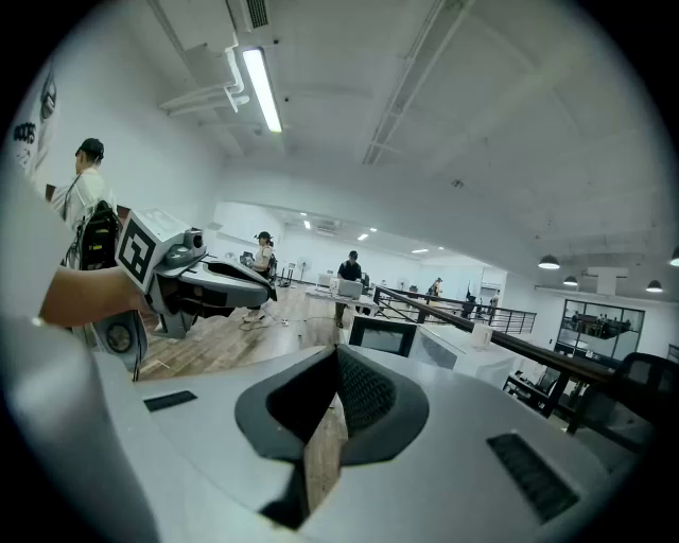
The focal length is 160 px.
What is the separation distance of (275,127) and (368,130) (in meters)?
1.419

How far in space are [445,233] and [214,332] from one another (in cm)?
467.4

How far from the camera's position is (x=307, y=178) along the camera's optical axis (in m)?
2.926

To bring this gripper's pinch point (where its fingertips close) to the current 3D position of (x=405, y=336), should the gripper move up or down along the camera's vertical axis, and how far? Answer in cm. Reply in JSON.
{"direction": "down", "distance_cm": 33.5}

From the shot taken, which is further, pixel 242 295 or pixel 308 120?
pixel 308 120

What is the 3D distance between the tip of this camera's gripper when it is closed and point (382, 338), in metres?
0.826

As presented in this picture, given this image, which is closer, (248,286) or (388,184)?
(248,286)

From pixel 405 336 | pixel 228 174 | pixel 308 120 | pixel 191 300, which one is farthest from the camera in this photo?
pixel 228 174

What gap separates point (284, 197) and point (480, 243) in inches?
182.87

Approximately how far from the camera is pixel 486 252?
327.1 centimetres

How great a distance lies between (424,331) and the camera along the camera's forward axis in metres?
0.744

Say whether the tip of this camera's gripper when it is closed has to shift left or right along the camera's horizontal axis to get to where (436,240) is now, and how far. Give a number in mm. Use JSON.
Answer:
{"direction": "right", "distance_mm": 2145}

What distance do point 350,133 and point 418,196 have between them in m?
1.854

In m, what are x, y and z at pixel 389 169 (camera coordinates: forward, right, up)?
(2.954, 1.054, 2.036)

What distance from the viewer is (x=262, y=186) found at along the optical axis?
289.2 cm

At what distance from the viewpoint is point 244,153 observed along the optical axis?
2.661 metres

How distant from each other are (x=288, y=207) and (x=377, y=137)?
6.710 ft

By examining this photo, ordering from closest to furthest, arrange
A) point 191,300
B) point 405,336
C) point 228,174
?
1. point 191,300
2. point 405,336
3. point 228,174

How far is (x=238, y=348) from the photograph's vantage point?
1.738 m

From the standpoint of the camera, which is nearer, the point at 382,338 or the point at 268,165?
the point at 382,338

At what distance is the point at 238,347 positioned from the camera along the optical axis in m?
1.758

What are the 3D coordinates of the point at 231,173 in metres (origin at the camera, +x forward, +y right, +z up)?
(2.800, -2.323, 2.028)

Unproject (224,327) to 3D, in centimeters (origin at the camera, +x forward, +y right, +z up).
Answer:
(211.5, -179.9, -94.6)

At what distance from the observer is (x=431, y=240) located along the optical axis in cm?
317.5

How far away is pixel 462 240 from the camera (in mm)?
3200

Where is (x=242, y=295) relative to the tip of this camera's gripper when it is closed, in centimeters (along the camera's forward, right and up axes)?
(8.3, -11.9, 1.6)

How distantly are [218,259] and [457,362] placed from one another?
2.656 ft
